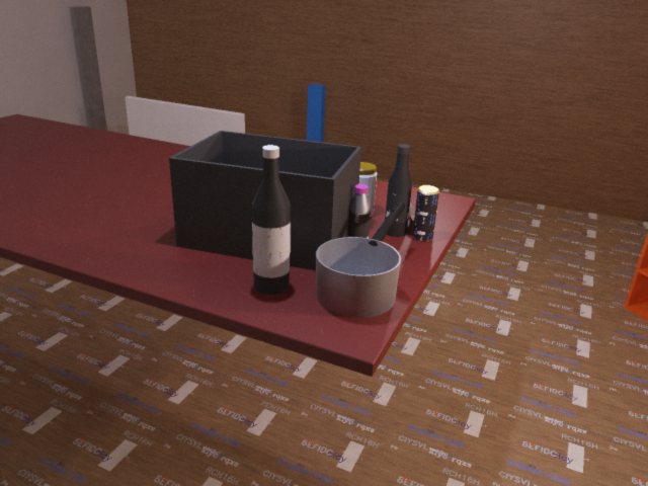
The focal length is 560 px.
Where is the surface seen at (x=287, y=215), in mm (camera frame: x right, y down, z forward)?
(-73, -55, 1093)

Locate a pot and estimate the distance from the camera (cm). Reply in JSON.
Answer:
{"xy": [358, 261], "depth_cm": 121.4}

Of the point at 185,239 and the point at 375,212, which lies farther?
the point at 375,212

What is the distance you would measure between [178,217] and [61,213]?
41.0 centimetres

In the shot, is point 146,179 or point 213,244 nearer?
point 213,244

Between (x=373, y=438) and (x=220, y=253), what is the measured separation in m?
0.890

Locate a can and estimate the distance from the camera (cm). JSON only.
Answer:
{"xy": [425, 213], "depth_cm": 136.8}

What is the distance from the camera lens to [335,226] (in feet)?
4.023

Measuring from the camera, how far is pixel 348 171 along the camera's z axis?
1.271 meters

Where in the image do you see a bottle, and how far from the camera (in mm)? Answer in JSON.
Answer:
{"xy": [400, 191], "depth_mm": 1371}

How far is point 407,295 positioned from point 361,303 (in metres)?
0.143

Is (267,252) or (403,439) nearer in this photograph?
(267,252)

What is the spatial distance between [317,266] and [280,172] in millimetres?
221

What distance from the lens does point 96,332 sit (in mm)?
2273

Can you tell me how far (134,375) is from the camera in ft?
6.714

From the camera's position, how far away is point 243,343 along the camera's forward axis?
2.242 m

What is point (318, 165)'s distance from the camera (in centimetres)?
141.5

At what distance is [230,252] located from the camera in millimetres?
1294

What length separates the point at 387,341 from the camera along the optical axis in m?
1.020

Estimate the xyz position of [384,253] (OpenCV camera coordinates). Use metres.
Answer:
(0.128, 0.023, 1.178)
